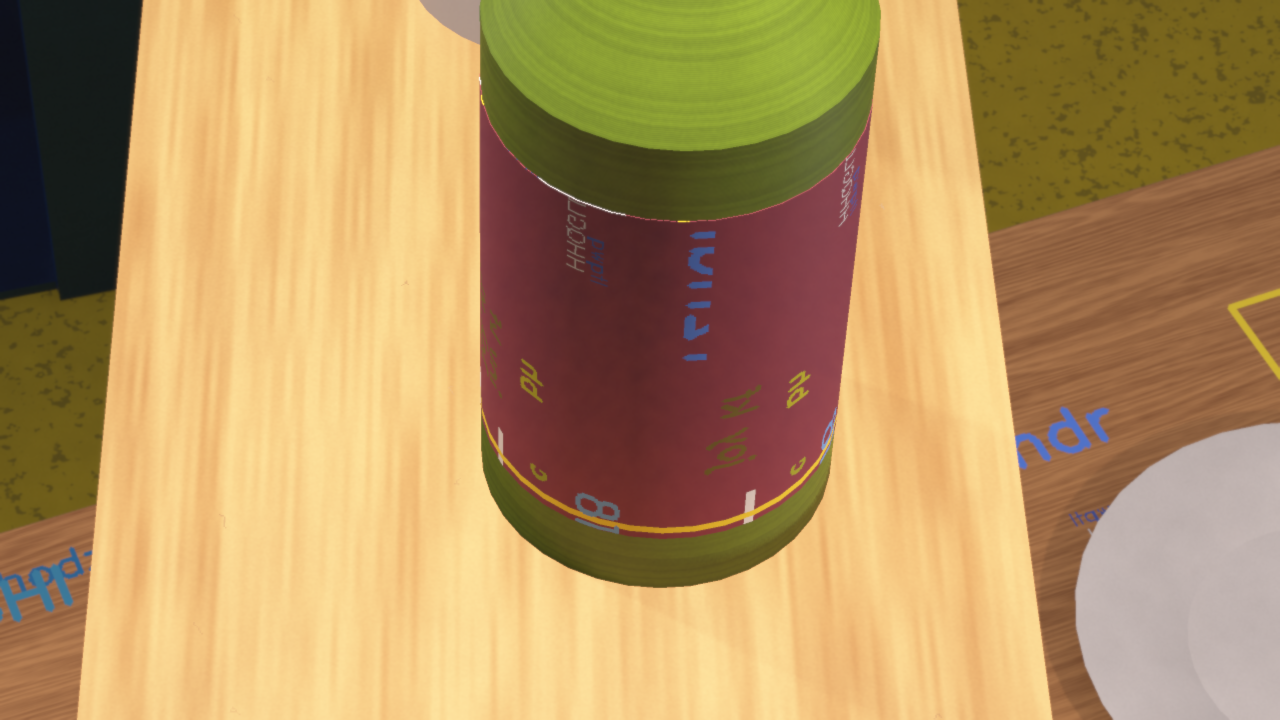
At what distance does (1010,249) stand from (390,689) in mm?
811

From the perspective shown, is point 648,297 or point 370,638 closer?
point 648,297

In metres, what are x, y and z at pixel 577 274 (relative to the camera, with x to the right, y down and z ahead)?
(-0.011, -0.015, 0.600)

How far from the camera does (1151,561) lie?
130.2cm

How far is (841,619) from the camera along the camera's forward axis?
65.5cm

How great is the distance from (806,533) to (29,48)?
1835 mm

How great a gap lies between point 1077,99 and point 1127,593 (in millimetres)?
1554

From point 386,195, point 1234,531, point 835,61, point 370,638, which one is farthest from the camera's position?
point 1234,531

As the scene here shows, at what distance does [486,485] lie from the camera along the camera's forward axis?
0.674 meters

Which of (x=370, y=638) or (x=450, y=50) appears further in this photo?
(x=450, y=50)

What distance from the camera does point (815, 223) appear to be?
59.9cm

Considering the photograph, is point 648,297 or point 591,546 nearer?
point 648,297

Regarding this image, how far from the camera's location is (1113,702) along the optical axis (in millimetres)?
1254

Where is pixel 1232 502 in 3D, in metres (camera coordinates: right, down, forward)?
(0.224, 0.054, 1.323)

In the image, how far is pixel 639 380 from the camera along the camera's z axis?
61.5 centimetres

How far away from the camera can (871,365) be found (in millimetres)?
698

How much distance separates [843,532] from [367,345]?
0.104m

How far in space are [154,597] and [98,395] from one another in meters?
1.937

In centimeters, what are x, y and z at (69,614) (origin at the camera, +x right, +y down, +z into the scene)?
(-20.9, 9.3, 128.3)

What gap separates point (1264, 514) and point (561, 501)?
0.722 meters

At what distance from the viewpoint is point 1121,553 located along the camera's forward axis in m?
1.301

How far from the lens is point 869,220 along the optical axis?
2.376 ft

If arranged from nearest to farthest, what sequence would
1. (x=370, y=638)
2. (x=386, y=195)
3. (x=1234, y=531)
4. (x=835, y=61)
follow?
(x=835, y=61), (x=370, y=638), (x=386, y=195), (x=1234, y=531)
